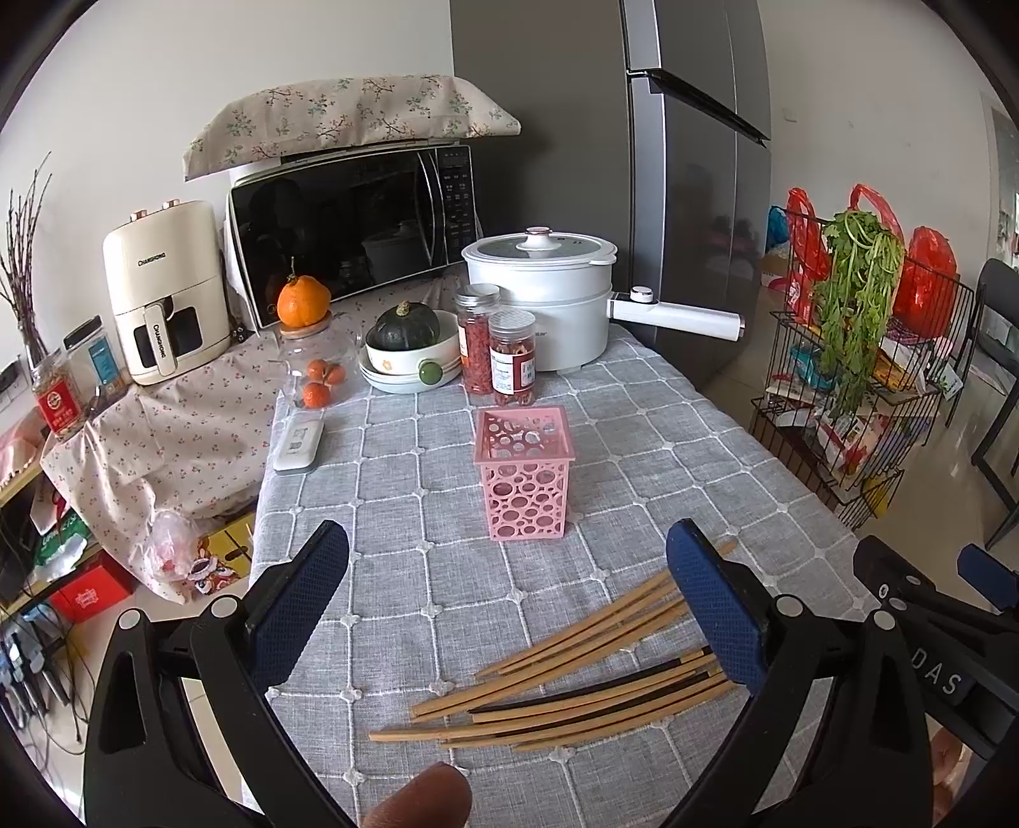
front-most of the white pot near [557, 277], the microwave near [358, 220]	the white pot
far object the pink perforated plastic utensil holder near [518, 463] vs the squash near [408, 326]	the squash
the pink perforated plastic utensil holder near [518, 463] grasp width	6.5 centimeters
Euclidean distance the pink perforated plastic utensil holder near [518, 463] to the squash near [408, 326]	32.2 centimeters
